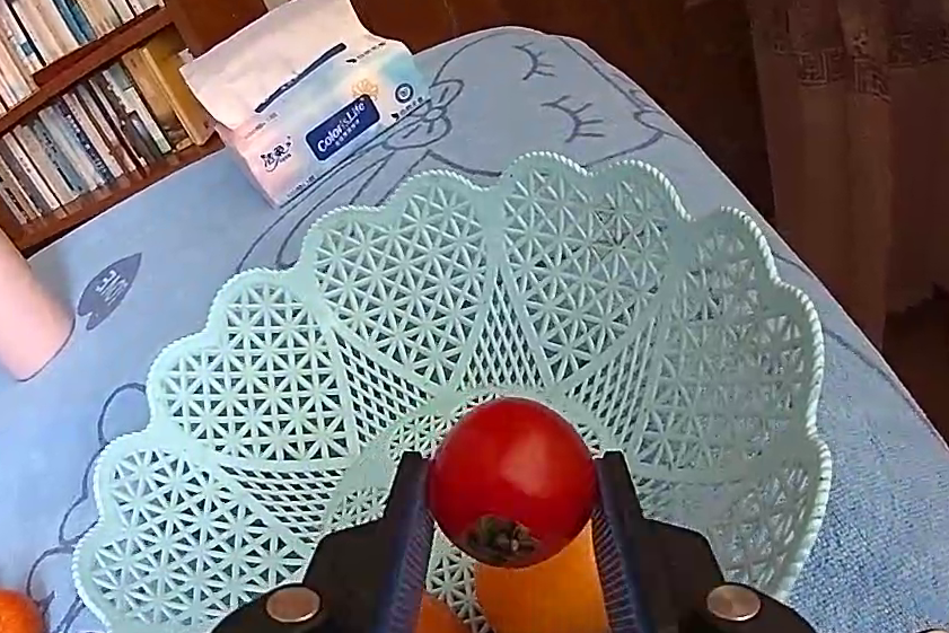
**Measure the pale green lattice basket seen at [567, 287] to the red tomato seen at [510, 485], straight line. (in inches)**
5.2 inches

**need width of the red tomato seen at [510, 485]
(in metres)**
0.027 metres

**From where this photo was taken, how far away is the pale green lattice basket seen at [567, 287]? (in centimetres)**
23.5 centimetres

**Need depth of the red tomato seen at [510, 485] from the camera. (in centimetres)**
10.9 centimetres

